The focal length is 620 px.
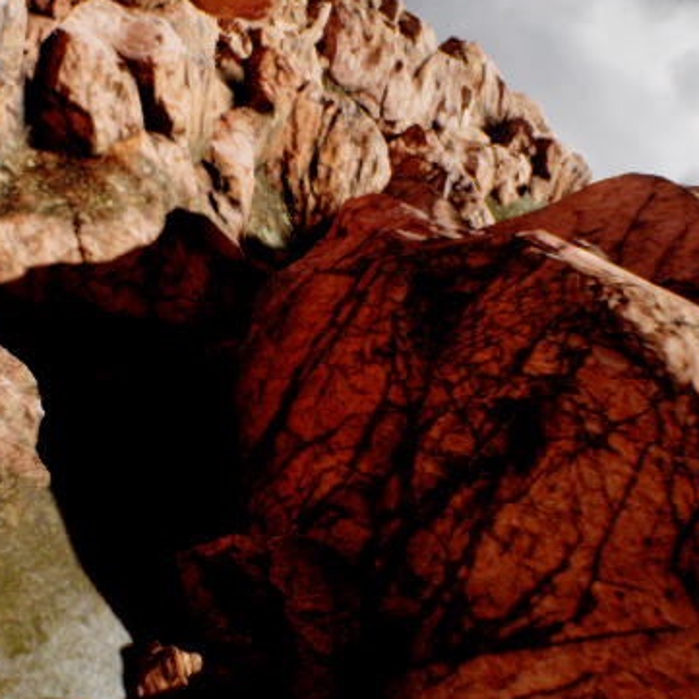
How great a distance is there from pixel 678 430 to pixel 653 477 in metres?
1.27

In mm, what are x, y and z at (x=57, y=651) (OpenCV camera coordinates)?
(-5633, 5811, 11084)

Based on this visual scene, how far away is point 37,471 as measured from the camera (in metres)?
13.6

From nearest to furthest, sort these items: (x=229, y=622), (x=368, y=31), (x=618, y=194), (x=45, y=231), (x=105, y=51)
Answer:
(x=229, y=622), (x=45, y=231), (x=105, y=51), (x=618, y=194), (x=368, y=31)

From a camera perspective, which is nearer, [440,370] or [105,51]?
[440,370]

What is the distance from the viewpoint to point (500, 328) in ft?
55.1

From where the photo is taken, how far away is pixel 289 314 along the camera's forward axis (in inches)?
881

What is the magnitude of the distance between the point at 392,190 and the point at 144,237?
26923mm

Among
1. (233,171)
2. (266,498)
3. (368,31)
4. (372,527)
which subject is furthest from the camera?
(368,31)

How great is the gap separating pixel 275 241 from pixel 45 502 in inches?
957

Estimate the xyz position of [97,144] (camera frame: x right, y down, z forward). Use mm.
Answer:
(-9370, -7551, 22372)

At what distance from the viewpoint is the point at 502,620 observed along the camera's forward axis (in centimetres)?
1502

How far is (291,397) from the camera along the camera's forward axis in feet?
64.0

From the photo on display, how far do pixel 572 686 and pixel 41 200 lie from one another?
20.9 meters

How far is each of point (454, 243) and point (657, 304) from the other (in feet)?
19.5

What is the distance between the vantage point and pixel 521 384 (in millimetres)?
15659

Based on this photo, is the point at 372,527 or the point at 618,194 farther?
the point at 618,194

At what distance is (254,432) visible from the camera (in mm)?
20399

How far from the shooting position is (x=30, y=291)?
1829 centimetres

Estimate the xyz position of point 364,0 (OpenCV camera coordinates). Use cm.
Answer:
(97, -2981, 5527)

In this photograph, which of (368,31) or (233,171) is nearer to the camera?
(233,171)

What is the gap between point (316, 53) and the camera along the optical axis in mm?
51276

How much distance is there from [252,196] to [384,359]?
21.7 m
